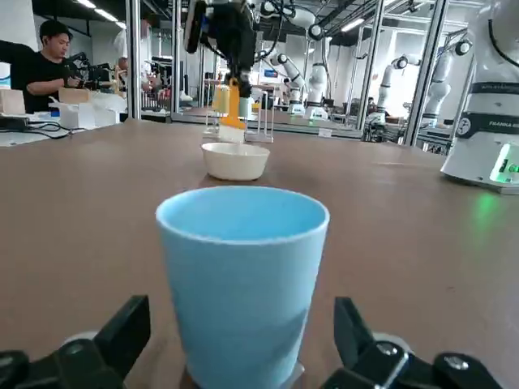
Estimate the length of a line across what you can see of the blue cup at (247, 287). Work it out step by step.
True size ≈ 5.9 cm
Edge pixels: (170, 287), (314, 287)
Size in pixels = 314 − 170 = 144 px
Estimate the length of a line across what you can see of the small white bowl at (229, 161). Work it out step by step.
True size ≈ 10.2 cm
Edge pixels: (204, 160), (265, 163)
Size in pixels = √((265 − 204)² + (163 − 160)²) = 61 px
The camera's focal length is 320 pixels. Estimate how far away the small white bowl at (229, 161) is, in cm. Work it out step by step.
Distance from the camera = focal length × true size ÷ size in pixels = 320 × 10.2 ÷ 61 = 53.5 cm
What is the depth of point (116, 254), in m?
0.257
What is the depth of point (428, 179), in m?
0.681
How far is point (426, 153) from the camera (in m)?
1.131
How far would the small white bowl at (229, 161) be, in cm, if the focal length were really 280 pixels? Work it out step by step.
Distance from the camera = focal length × true size ÷ size in pixels = 280 × 10.2 ÷ 61 = 46.8 cm
